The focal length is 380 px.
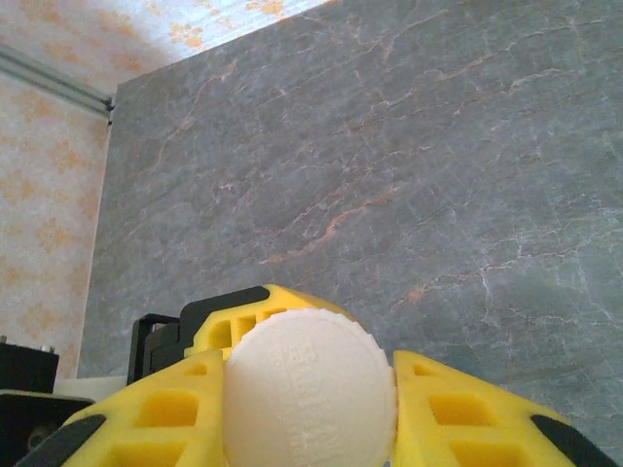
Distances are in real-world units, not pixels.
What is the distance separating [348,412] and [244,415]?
0.071 ft

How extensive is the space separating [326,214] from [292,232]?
0.153ft

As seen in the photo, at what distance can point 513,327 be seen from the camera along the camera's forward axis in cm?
30.8

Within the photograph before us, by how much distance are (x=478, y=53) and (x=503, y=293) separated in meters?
0.225

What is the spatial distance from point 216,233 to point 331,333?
0.435 metres

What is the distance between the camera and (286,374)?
77 millimetres

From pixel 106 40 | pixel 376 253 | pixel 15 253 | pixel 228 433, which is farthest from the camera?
pixel 15 253

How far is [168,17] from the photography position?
50.6cm

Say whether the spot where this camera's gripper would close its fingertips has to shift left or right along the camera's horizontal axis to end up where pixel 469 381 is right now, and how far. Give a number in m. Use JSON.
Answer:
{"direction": "right", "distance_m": 0.030}

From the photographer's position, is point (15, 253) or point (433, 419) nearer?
point (433, 419)

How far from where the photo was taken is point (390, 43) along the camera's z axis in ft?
1.340

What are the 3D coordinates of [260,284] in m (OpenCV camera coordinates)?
(-0.064, 0.063, 0.445)

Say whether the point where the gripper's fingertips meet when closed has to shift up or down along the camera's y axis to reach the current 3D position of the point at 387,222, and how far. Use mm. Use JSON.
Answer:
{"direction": "up", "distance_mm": 43}

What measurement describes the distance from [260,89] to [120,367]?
44.3 centimetres

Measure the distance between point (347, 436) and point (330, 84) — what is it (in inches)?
16.63

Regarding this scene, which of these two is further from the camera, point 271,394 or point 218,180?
point 218,180

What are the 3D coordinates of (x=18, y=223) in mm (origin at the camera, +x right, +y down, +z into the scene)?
(-481, -11, 611)

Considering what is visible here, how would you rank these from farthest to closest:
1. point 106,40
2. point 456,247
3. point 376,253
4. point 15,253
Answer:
point 15,253, point 106,40, point 376,253, point 456,247

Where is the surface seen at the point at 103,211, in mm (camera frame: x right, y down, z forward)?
(-356, -31, 635)

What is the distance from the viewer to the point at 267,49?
19.72 inches

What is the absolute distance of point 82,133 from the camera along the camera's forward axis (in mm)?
700

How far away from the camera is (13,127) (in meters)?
0.610

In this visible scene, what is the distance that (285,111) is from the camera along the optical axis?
468 mm

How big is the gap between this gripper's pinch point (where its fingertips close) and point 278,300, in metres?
0.051

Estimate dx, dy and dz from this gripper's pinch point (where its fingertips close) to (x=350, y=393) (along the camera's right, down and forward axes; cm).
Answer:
(0.7, -0.3, -1.8)

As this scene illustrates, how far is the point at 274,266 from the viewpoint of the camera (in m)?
0.438

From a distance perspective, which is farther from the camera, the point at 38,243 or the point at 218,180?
the point at 38,243
